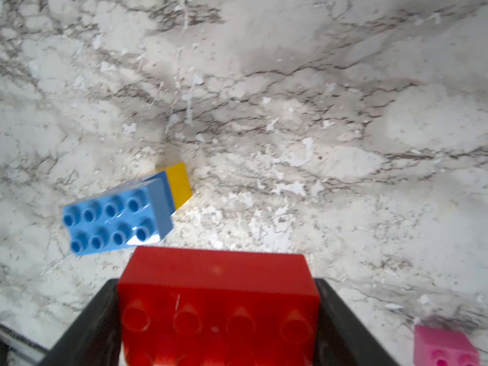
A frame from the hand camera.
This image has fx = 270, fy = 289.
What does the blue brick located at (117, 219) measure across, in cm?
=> about 3.3 cm
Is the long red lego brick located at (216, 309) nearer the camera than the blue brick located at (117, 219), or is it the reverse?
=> the long red lego brick
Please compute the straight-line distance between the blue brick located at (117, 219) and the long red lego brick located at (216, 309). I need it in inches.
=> about 3.6 in
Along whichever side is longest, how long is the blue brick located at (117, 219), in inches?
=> about 2.6 in
